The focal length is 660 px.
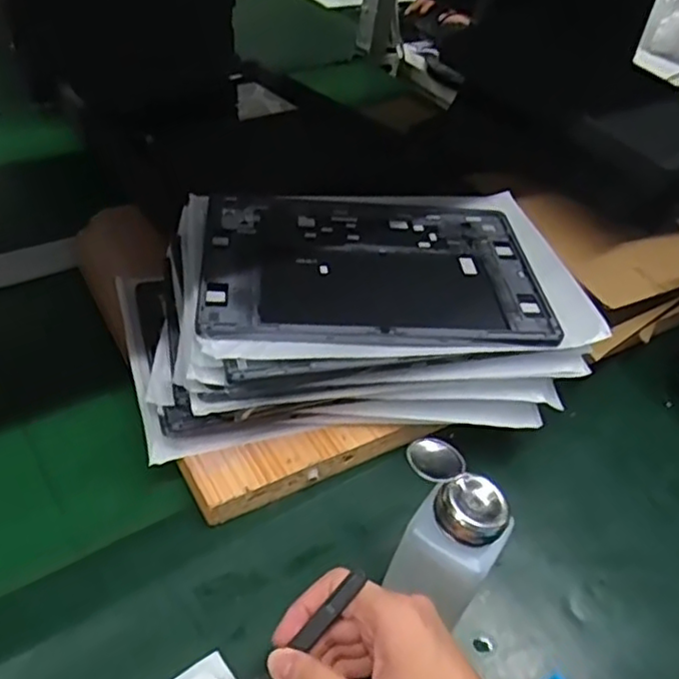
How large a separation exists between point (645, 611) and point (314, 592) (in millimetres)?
243

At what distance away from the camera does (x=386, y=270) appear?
50.7cm

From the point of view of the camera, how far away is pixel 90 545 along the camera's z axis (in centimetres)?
43.8

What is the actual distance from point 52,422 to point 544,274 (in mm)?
397

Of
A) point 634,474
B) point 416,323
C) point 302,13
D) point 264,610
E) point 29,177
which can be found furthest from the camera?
point 302,13

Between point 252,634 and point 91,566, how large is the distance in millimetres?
115

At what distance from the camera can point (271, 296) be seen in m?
0.467

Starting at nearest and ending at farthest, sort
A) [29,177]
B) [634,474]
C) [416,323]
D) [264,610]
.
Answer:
1. [264,610]
2. [416,323]
3. [634,474]
4. [29,177]

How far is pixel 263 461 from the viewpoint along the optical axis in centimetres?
46.0

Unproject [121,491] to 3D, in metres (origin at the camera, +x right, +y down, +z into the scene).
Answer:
(-0.156, 0.109, 0.473)

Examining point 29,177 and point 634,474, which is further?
point 29,177

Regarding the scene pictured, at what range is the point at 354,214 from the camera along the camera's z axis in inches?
22.13

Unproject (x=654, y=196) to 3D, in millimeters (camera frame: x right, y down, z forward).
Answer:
(269, -122, 565)

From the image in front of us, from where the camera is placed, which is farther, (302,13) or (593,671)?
(302,13)

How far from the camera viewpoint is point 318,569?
1.442 feet

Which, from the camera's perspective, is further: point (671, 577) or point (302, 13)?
point (302, 13)

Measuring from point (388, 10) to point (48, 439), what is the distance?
36.35 inches

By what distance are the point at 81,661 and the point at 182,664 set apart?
0.058m

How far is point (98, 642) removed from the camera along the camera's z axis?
393 mm

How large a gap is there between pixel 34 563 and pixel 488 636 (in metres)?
0.296

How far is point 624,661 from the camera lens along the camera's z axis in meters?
0.423

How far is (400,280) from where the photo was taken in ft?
1.644

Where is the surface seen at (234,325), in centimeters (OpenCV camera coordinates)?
(-6.9, -0.9, 43.8)
